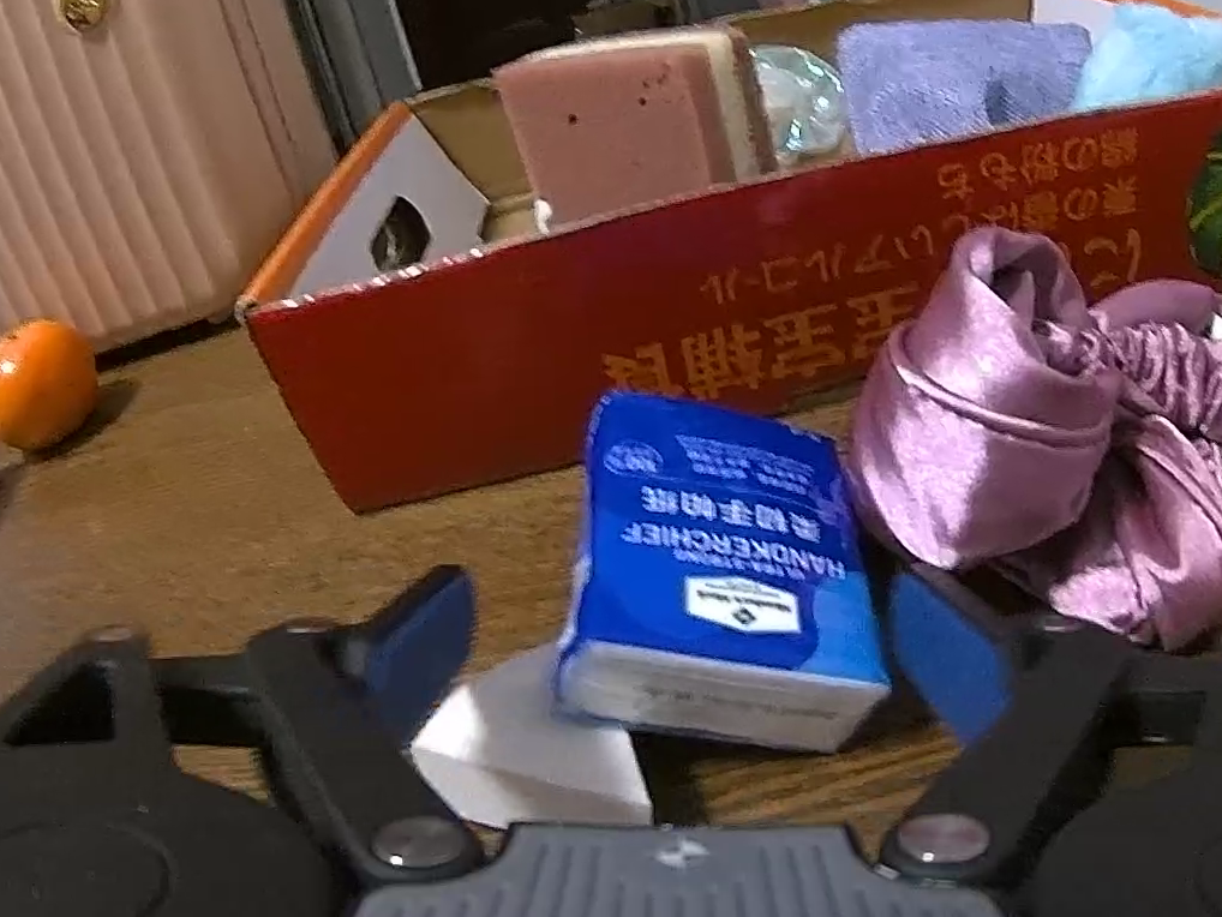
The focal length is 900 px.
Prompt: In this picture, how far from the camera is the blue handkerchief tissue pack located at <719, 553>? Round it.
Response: 15 cm

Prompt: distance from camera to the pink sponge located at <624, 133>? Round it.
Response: 23 cm

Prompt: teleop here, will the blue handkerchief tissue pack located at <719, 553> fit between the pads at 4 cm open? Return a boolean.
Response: false

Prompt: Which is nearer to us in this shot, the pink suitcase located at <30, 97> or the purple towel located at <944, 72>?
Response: the purple towel

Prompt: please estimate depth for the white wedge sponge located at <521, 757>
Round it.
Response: 14 cm

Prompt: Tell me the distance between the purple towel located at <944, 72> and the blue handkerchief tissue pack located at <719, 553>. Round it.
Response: 18 cm

